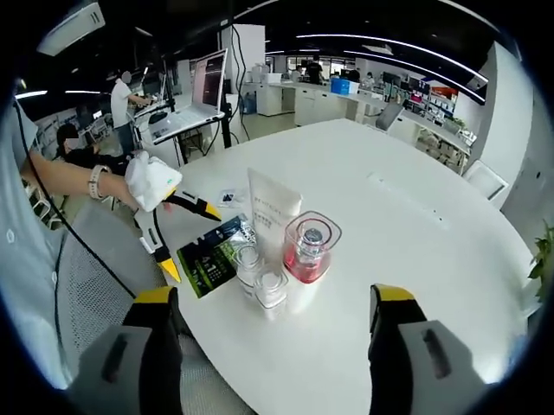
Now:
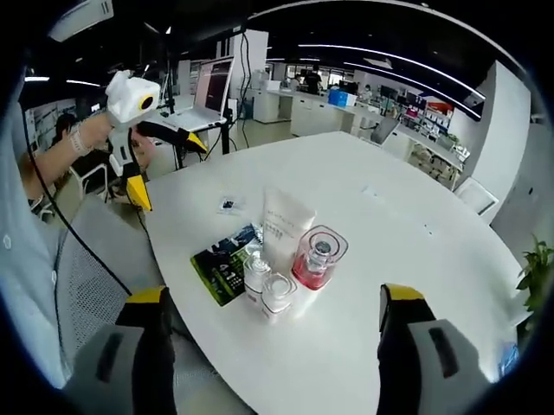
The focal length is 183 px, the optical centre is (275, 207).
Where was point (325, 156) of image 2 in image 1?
[327, 144]
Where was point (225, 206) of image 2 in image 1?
[225, 199]
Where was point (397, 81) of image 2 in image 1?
[399, 67]
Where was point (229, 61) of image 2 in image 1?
[221, 56]
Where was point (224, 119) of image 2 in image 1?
[222, 113]
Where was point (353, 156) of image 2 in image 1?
[357, 143]
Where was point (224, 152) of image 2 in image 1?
[226, 146]
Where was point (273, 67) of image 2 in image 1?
[273, 60]
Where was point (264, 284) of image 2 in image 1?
[254, 278]
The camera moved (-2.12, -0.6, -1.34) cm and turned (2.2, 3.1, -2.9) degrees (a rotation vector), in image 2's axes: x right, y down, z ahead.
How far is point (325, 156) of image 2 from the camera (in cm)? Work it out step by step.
In image 1: (327, 144)
Lens distortion: small
Corrected for the turn = (327, 144) rotated by (-2.2, -3.1, 2.9) degrees = (319, 155)
Disparity in x = 319 - 325 = -6 px, too small to triangulate
Estimated depth ≈ 69.6 cm
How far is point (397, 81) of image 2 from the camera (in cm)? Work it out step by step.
In image 1: (399, 67)
Lens distortion: too large to triangulate
Estimated depth ≈ 341.8 cm
